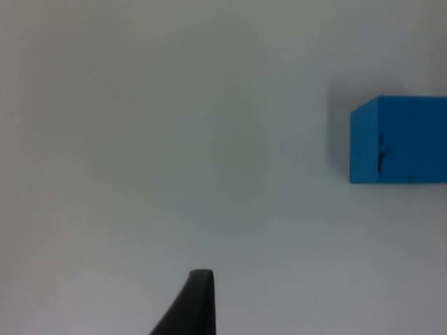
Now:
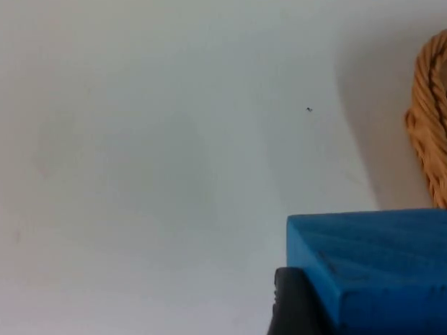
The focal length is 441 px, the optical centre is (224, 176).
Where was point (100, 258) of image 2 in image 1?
[251, 82]
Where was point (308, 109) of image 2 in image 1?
out of view
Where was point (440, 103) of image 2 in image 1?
out of view
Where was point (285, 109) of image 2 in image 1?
out of view
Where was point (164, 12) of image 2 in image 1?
out of view
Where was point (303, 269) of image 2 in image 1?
on the gripper
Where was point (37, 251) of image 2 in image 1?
[196, 65]
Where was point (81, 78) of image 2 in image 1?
out of view
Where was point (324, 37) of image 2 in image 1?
out of view
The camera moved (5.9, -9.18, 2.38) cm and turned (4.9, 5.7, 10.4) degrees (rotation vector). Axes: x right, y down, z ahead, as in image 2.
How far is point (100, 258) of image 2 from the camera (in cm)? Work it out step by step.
Match in image 1: (251, 82)
Lens distortion: small
Corrected for the turn = (251, 82) rotated by (-4.9, -5.7, -10.4) degrees = (193, 121)
Disparity in y = 121 - 258 = -137 px
Pixels from centre = 121 - 176 = -55 px
Depth = (focal length · move down - pixels from centre · move ahead) / disparity = (441 · (-9.18) - (-55) · 2.38) / (-137) = (-4048.38 - (-130.9)) / (-137) = -3917.48 / (-137) = 28.6 cm
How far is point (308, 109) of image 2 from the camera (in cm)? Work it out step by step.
Match in image 1: out of view, so can't triangulate
Estimated depth ≈ 32.0 cm
